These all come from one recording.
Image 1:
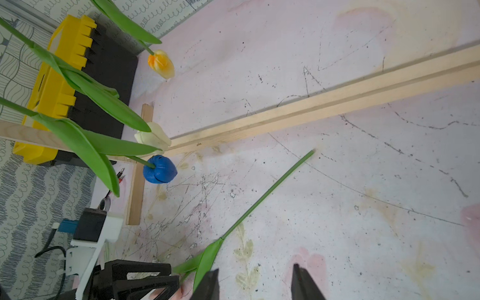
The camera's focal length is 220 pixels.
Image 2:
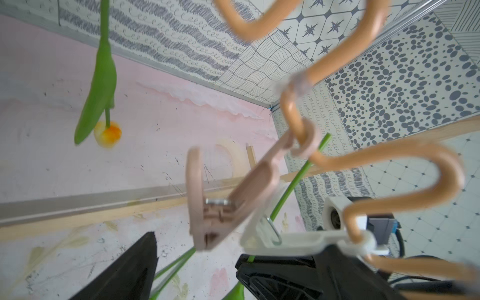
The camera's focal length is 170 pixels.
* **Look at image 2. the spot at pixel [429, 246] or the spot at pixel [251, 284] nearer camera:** spot at pixel [251, 284]
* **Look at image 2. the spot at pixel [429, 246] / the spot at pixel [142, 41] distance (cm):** 98.4
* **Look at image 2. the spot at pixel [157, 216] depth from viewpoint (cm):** 34.9
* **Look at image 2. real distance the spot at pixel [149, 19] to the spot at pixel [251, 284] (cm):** 51.3
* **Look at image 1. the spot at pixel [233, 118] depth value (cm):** 38.6
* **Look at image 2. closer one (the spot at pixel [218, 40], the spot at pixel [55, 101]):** spot at pixel [55, 101]
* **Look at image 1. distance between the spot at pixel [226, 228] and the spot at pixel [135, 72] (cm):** 58.2
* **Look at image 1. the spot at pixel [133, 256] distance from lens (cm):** 46.0
